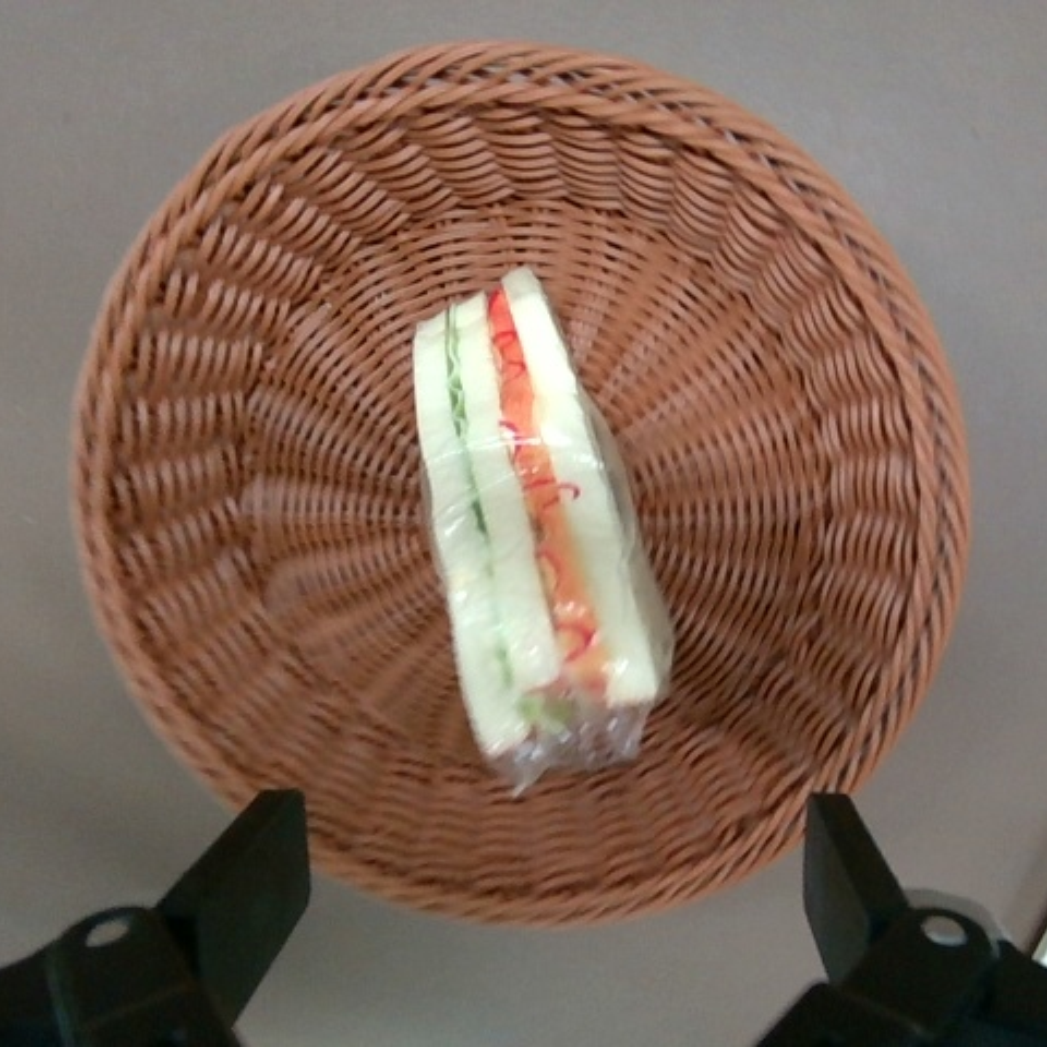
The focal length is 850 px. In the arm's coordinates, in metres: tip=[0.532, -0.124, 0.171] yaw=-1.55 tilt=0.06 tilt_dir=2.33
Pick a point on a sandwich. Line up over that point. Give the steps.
Sandwich: at (535, 548)
Going straight down, the gripper lands at: (583, 707)
Error right in the image ≈ -0.014 m
Error up in the image ≈ 0.035 m
Image right, in the arm's axes = (cos(yaw), sin(yaw)) = (cos(-1.55), sin(-1.55)) = (0.021, -1.000)
Image up, in the arm's axes = (-sin(yaw), cos(yaw)) = (1.000, 0.021)
Move = error right × image right + error up × image up = -0.014 × (0.021, -1.000) + 0.035 × (1.000, 0.021) = (0.035, 0.015) m
Goal = tip + move = (0.532, -0.124) + (0.035, 0.015) = (0.567, -0.109) m
Distance to move = √(0.035² + 0.015²) = 0.038 m
Lined up already (within 0.02 m)? 0.038 ≥ 0.02, so no
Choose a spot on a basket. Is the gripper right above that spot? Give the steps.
Basket: at (208, 723)
Going straight down, the gripper lands at: (583, 707)
Error right in the image ≈ -0.144 m
Error up in the image ≈ -0.042 m
Image right, in the arm's axes = (cos(yaw), sin(yaw)) = (cos(-1.55), sin(-1.55)) = (0.021, -1.000)
Image up, in the arm's axes = (-sin(yaw), cos(yaw)) = (1.000, 0.021)
Move = error right × image right + error up × image up = -0.144 × (0.021, -1.000) + (-0.042) × (1.000, 0.021) = (-0.045, 0.143) m
Goal = tip + move = (0.532, -0.124) + (-0.045, 0.143) = (0.487, 0.019) m
Distance to move = √((-0.045)² + 0.143²) = 0.150 m
Lined up (within 0.02 m)? 0.150 ≥ 0.02, so no
